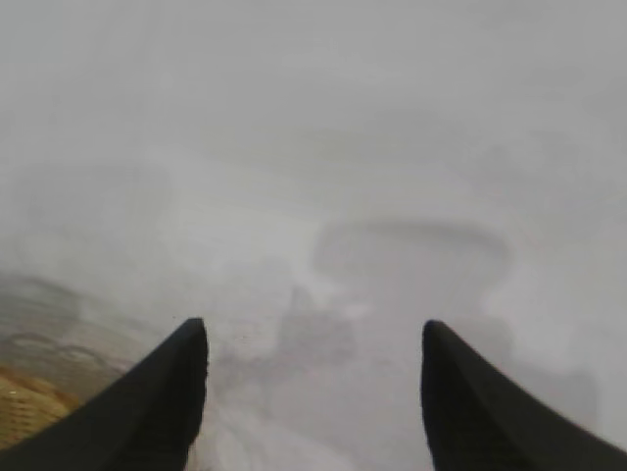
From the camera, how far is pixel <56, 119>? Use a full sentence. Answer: The depth of pixel <56, 119> is 0.301 metres.
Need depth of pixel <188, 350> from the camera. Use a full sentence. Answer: The distance between the lens and pixel <188, 350> is 0.103 metres.
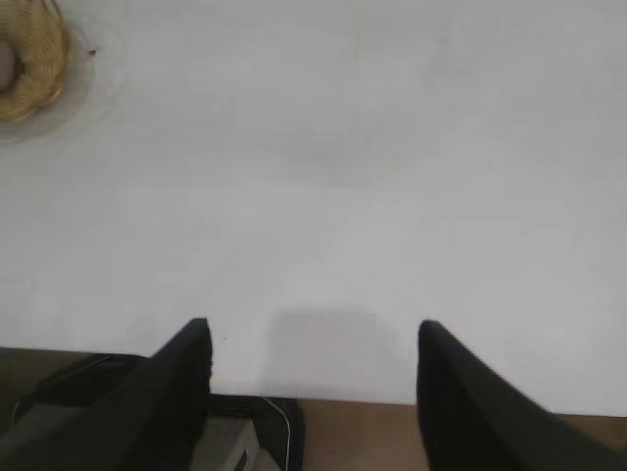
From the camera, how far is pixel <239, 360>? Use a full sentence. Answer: The depth of pixel <239, 360> is 0.323 metres.
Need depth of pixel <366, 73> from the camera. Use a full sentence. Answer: The distance between the lens and pixel <366, 73> is 0.385 metres.
